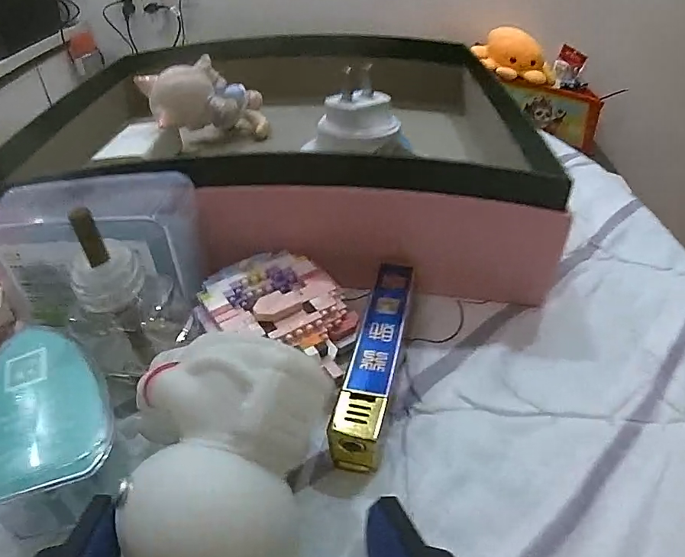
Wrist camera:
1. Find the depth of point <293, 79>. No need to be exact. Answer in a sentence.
The depth at point <293, 79> is 35 centimetres.
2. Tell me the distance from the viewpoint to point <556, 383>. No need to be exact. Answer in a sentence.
The camera is separated from point <556, 383> by 16 centimetres.
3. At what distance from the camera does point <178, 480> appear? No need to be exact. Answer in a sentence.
The picture puts point <178, 480> at a depth of 9 centimetres.
